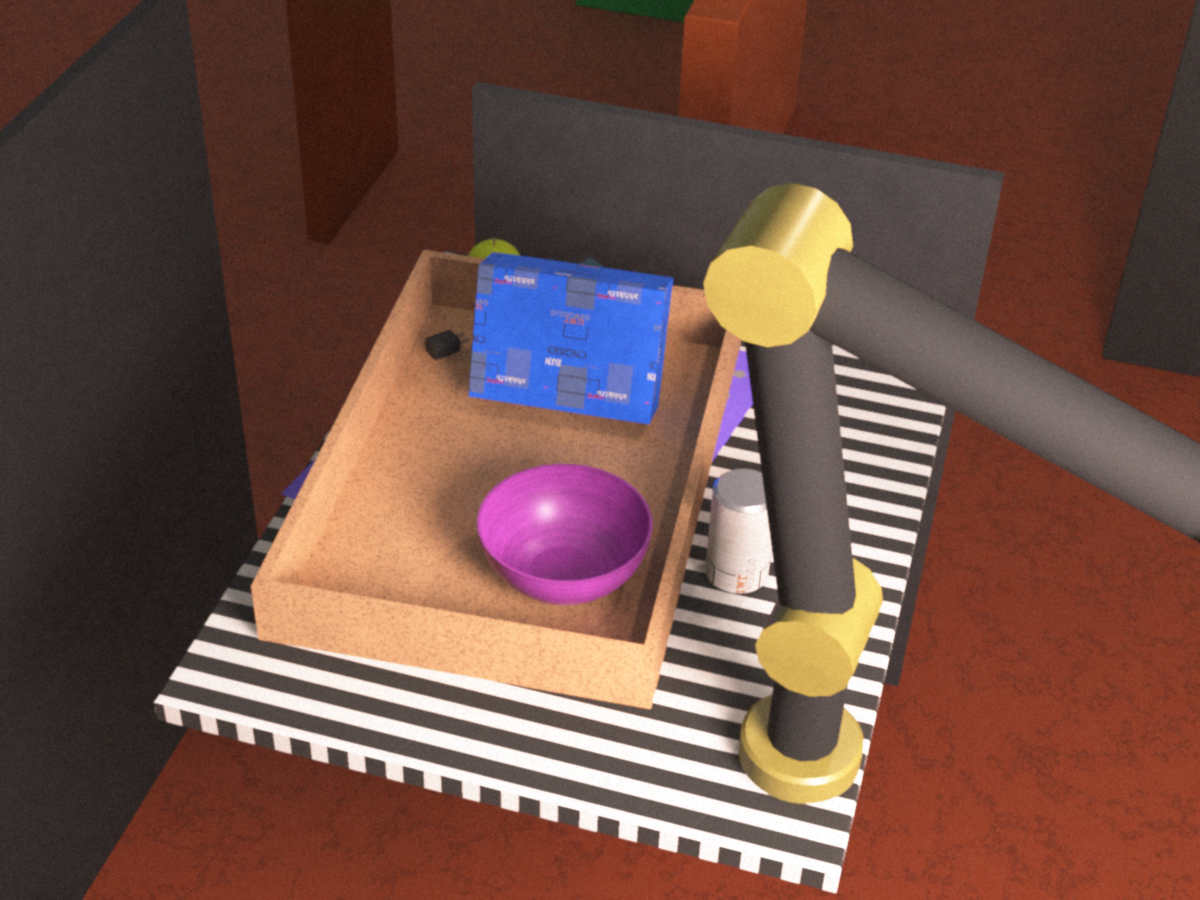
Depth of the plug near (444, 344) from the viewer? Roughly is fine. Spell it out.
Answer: seven feet
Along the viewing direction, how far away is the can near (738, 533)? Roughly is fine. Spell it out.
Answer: six feet
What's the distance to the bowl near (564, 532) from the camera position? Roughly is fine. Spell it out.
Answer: six feet
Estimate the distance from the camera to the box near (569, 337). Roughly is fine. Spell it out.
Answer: six feet
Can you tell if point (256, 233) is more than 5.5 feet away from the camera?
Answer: yep
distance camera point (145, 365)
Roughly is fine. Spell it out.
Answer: seven feet
